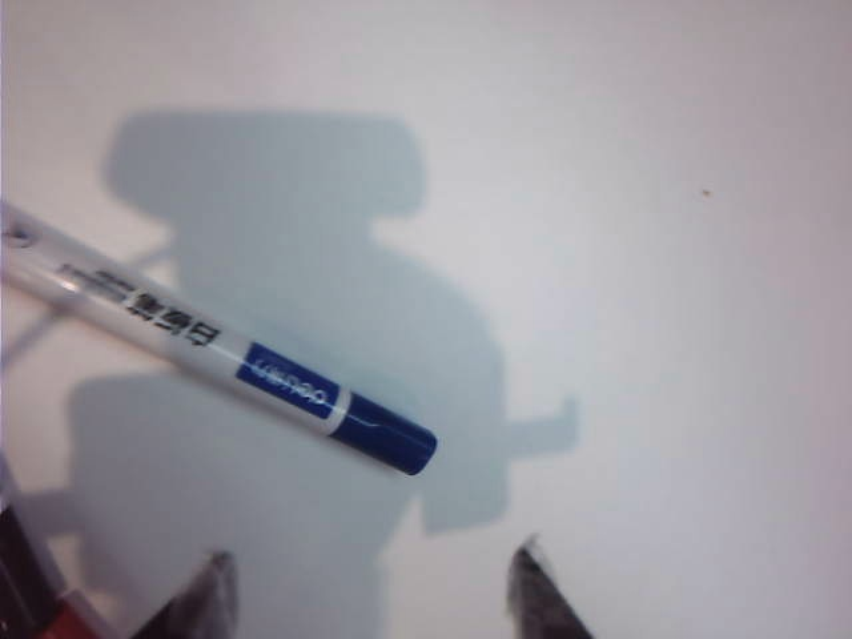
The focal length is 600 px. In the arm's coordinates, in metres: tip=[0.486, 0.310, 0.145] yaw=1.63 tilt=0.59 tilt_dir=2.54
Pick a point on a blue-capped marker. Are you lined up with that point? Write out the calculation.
Blue-capped marker: at (228, 349)
Spot straight below the gripper: (295, 423)
Error right in the image ≈ -0.017 m
Error up in the image ≈ 0.022 m
Image right, in the arm's axes = (cos(yaw), sin(yaw)) = (cos(1.63), sin(1.63)) = (-0.059, 0.998)
Image up, in the arm's axes = (-sin(yaw), cos(yaw)) = (-0.998, -0.059)
Move = error right * image right + error up * image up = -0.017 * (-0.059, 0.998) + 0.022 * (-0.998, -0.059) = (-0.021, -0.018) m
New position = tip + move = (0.486, 0.310) + (-0.021, -0.018) = (0.465, 0.292) m
Length of the move = sqrt((-0.021)^2 + (-0.018)^2) = 0.028 m
Lined up (within 0.02 m)? 0.028 >= 0.02, so no
